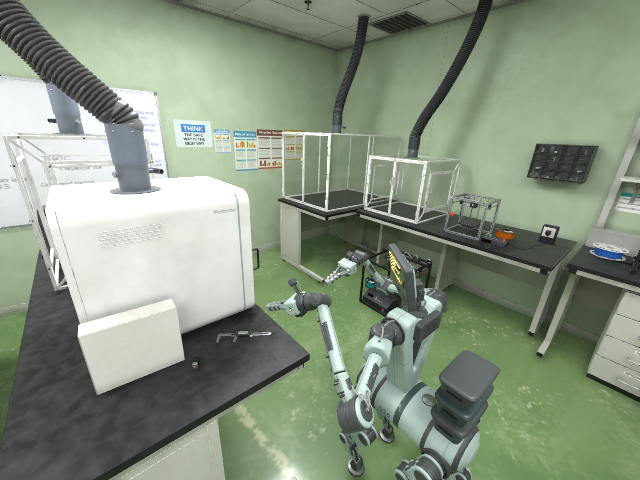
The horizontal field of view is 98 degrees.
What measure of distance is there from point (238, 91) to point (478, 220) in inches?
126.29

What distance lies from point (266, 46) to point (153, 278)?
357.1 cm

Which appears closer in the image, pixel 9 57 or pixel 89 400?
pixel 89 400

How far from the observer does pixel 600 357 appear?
208.8 centimetres

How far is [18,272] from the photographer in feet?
8.653

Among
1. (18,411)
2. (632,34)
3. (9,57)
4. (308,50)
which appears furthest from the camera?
(308,50)

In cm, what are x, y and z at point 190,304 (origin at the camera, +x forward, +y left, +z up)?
(113.5, 52.5, -26.1)

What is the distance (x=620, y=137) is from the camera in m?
2.222

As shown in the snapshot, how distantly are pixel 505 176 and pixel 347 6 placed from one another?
2.332m

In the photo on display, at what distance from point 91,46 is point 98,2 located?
371 millimetres

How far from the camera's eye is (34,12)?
225.3 cm

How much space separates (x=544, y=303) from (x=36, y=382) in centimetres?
333.6

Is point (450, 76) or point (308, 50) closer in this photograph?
point (450, 76)

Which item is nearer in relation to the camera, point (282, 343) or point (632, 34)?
point (282, 343)

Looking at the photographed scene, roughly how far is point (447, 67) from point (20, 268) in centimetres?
477.1

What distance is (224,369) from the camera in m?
1.039

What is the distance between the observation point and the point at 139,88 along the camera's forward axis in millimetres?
2819

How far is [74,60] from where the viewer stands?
0.883 metres

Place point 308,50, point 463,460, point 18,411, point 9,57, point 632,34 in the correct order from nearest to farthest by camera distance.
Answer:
point 18,411 → point 463,460 → point 632,34 → point 9,57 → point 308,50

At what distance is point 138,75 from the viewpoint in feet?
9.135

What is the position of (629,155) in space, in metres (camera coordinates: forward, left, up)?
(2.180, -2.411, 0.658)

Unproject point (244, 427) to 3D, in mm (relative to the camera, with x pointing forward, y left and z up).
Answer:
(1748, 471, -1171)

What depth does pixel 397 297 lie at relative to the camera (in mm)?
2965
